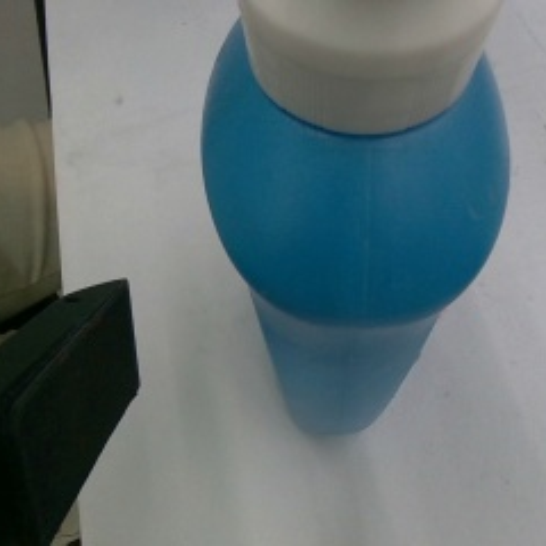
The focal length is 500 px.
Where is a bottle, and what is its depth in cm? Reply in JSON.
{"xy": [356, 139], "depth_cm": 6.1}
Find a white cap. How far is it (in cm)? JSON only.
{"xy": [362, 62], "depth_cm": 5.0}
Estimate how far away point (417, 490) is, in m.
0.21
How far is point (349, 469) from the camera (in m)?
0.21
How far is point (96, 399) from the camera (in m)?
0.08
